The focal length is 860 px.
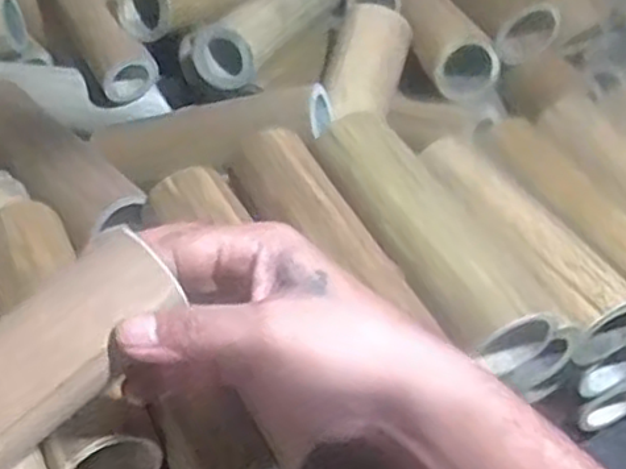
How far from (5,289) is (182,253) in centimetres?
14.9

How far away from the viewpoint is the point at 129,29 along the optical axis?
2.172 ft

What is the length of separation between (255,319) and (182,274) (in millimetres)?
47

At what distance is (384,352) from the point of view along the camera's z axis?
0.340m

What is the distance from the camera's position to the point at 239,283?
0.355 m

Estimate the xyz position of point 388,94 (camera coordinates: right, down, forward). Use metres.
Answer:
(0.058, -0.111, 0.688)

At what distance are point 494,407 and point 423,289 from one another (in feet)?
0.442

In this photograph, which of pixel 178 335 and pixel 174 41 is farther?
pixel 174 41

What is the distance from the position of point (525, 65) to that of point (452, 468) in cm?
45.5

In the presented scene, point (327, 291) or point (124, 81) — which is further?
point (124, 81)

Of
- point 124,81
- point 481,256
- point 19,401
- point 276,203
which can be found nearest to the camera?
point 19,401

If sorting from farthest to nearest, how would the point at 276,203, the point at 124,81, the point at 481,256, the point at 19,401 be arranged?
the point at 124,81 > the point at 481,256 > the point at 276,203 > the point at 19,401

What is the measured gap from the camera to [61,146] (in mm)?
542

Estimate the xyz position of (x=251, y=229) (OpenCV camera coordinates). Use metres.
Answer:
(-0.026, -0.002, 0.359)

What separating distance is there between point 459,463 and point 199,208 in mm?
194

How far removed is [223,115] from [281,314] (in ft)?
1.096

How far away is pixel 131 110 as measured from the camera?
2.255 feet

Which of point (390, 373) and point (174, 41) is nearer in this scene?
point (390, 373)

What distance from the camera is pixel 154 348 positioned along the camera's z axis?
332mm

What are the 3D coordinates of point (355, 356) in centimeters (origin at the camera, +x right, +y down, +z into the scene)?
(1.6, 4.7, 33.7)

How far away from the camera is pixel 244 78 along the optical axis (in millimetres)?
629

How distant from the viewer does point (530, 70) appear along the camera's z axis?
724mm

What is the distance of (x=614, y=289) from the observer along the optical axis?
1.742 ft
